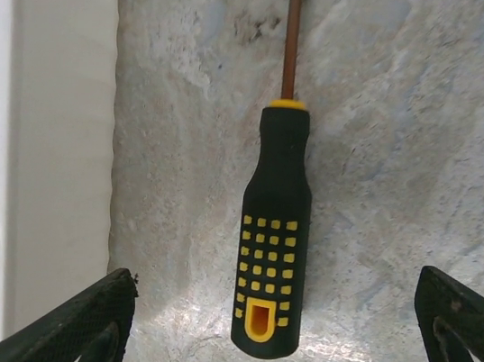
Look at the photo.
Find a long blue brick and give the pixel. no long blue brick in view
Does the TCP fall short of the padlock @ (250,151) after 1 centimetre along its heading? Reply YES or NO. not visible
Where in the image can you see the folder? no folder in view
